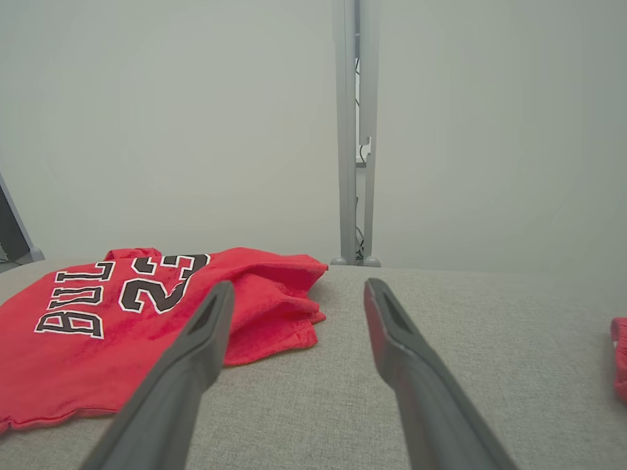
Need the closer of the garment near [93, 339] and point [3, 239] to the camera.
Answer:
the garment near [93, 339]
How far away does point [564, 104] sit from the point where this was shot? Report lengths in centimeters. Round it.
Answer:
approximately 55 centimeters
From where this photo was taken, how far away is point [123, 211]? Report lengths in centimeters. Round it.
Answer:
approximately 82 centimeters
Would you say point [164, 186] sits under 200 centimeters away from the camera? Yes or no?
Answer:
yes
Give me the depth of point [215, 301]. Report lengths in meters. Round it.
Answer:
approximately 0.09 meters
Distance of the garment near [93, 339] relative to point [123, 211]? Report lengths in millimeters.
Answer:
approximately 644 millimeters
